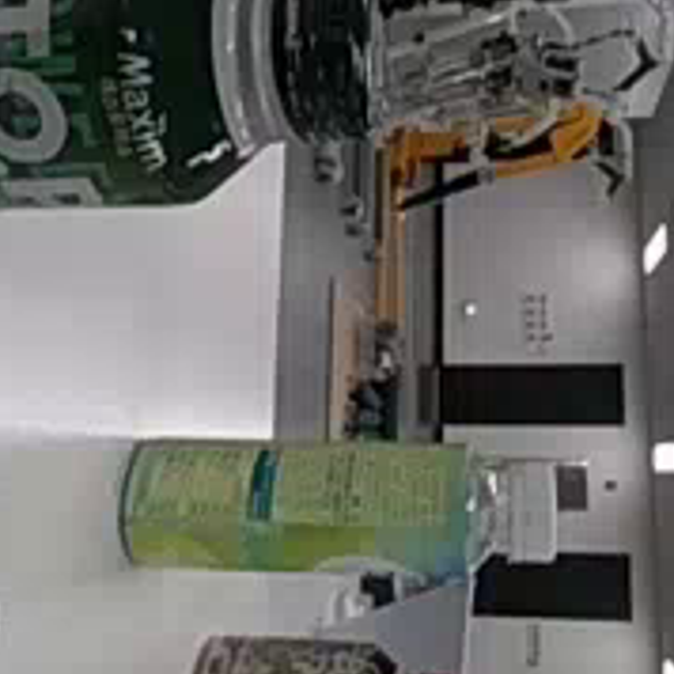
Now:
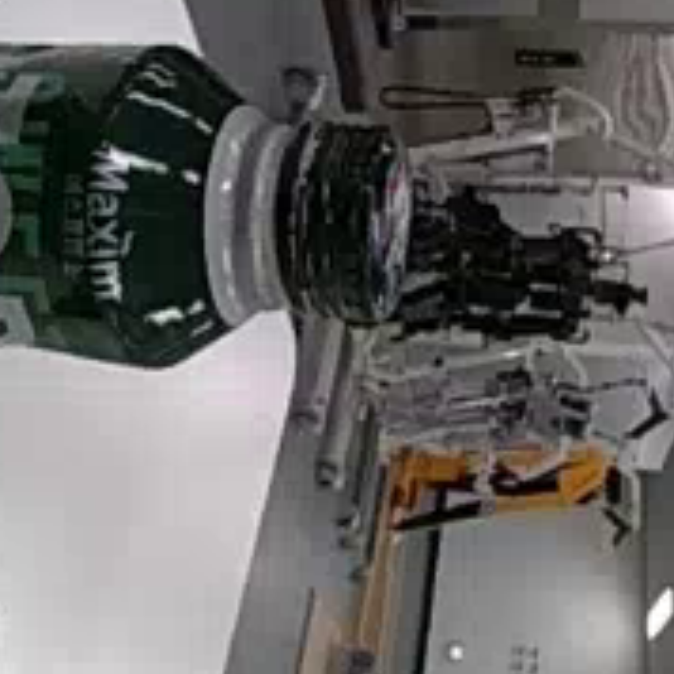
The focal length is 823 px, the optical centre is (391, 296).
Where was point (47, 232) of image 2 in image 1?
[97, 126]
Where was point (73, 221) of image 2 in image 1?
[116, 115]
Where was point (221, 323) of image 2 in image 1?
[240, 157]
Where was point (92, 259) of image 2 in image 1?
[138, 142]
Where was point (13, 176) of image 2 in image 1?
[56, 84]
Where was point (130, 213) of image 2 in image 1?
[159, 98]
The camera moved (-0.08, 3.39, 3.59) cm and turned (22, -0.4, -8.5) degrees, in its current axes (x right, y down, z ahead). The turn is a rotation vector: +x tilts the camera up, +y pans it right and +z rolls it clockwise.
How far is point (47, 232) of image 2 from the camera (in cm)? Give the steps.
Match in image 1: (97, 126)
Lens distortion: small
With the camera's turn undone = (97, 126) rotated by (-22, 0.4, 8.5) degrees = (112, 404)
Shift in y = 404 − 232 = 172 px
Pixels from centre = 404 − 296 = 108 px
Depth = (focal length × move down − pixels from centre × move ahead) ÷ shift = (823 × 3.39 − 108 × 3.59) ÷ 172 = (2789.97 − 387.72) ÷ 172 = 2402.25 ÷ 172 = 14.0 cm
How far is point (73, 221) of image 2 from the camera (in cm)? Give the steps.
Match in image 1: (116, 115)
Lens distortion: small
With the camera's turn undone = (116, 115) rotated by (-22, 0.4, 8.5) degrees = (133, 396)
Shift in y = 396 − 221 = 175 px
Pixels from centre = 396 − 296 = 100 px
Depth = (focal length × move down − pixels from centre × move ahead) ÷ shift = (823 × 3.39 − 100 × 3.59) ÷ 175 = (2789.97 − 359) ÷ 175 = 2430.97 ÷ 175 = 13.9 cm
